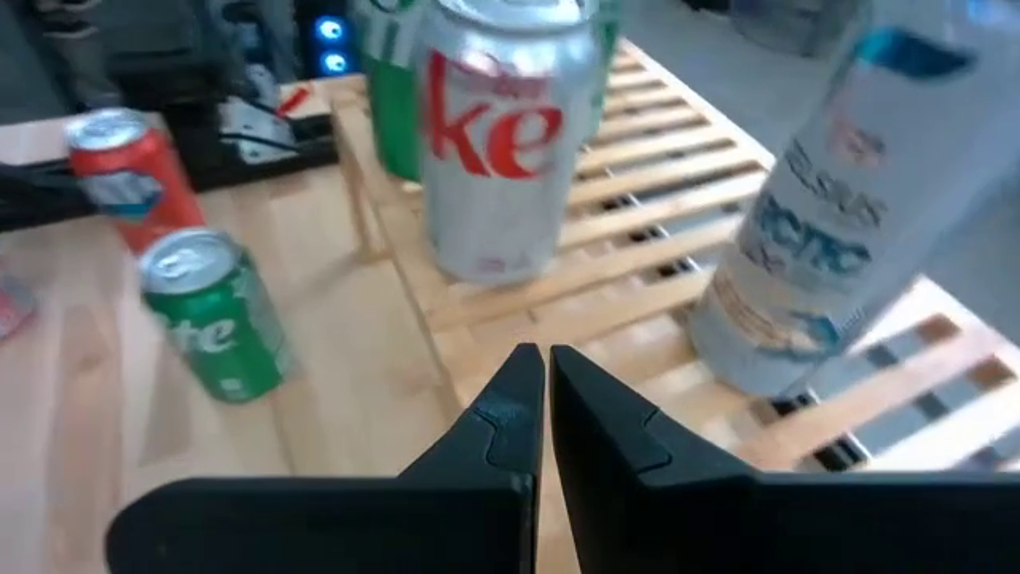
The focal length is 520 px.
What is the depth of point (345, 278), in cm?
46.2
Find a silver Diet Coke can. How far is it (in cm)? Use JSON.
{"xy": [496, 144], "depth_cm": 17.8}
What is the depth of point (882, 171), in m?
0.13
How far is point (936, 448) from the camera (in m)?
0.21
